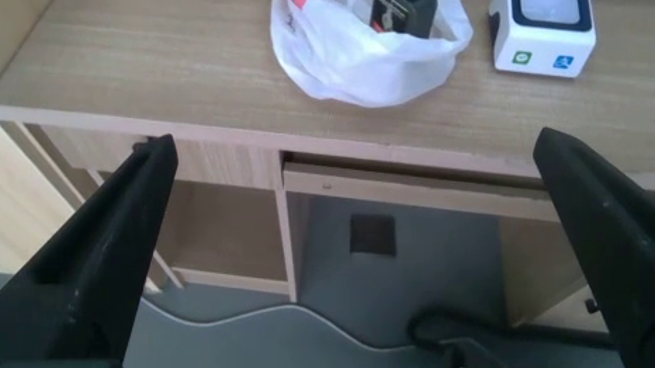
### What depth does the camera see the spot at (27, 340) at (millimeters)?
70

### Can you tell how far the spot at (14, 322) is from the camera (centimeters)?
7.3

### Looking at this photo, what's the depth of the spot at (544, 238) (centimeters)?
93.5

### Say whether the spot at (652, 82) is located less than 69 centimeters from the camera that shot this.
yes

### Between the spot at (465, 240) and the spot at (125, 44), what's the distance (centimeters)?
95.1

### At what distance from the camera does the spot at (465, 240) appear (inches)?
47.4

